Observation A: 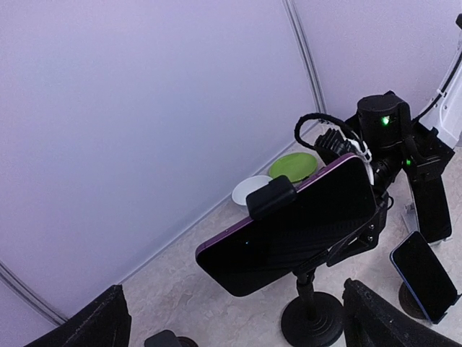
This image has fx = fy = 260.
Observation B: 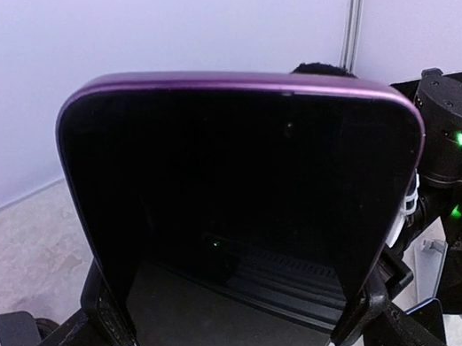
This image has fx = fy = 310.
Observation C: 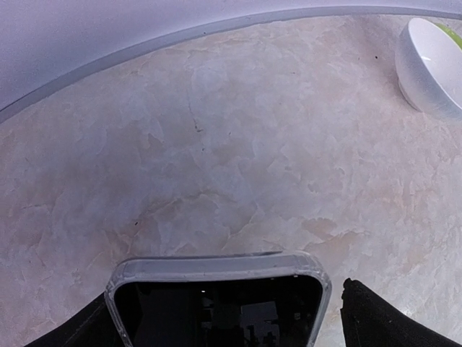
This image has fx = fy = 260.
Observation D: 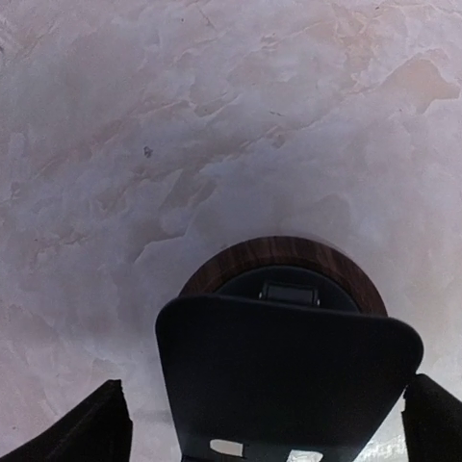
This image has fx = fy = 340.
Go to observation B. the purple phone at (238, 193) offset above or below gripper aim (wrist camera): Up: 5 centimeters.
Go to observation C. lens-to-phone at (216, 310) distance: 7 centimeters.
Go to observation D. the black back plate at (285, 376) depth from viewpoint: 8 centimeters.
